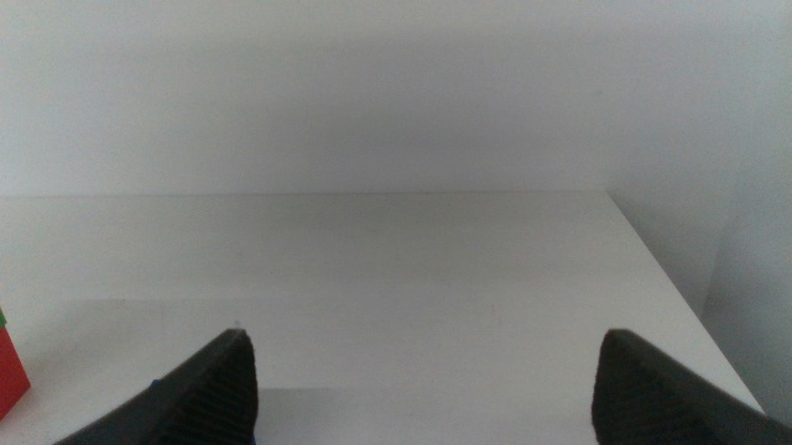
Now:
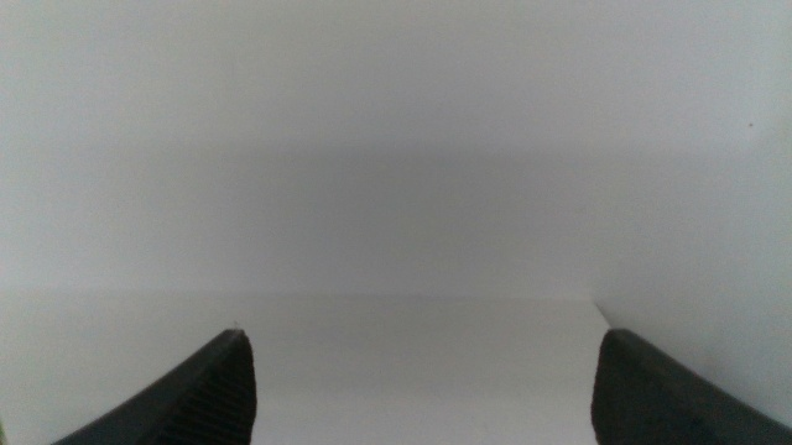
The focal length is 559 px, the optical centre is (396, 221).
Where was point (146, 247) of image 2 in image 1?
[144, 140]
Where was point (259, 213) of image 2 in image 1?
[258, 101]
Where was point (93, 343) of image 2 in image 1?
[96, 234]
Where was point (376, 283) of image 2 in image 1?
[384, 175]
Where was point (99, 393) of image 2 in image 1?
[105, 279]
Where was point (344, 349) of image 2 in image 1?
[352, 237]
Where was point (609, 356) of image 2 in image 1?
on the gripper
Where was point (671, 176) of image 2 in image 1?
[699, 51]
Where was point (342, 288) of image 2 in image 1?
[348, 180]
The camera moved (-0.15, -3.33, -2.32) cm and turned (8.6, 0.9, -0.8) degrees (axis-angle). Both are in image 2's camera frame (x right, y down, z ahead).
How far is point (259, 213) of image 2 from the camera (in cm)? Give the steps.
In image 1: (258, 101)
Lens distortion: small
Corrected for the turn = (258, 101) rotated by (-8.6, -0.9, 0.8) degrees = (253, 184)
Disparity in y = 184 - 213 = -29 px
Pixels from centre = 184 - 221 = -37 px
Depth = (focal length * move down - pixels from centre * move ahead) / disparity = (559 * (-3.33) - (-37) * (-2.32)) / (-29) = (-1861.47 - 85.84) / (-29) = -1947.31 / (-29) = 67.1 cm
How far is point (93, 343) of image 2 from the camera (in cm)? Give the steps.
In image 1: (96, 234)
Lens distortion: small
Corrected for the turn = (96, 234) rotated by (-8.6, -0.9, 0.8) degrees = (79, 315)
Disparity in y = 315 - 343 = -28 px
Pixels from centre = 315 - 221 = 94 px
Depth = (focal length * move down - pixels from centre * move ahead) / disparity = (559 * (-3.33) - 94 * (-2.32)) / (-28) = (-1861.47 - (-218.08)) / (-28) = -1643.39 / (-28) = 58.7 cm
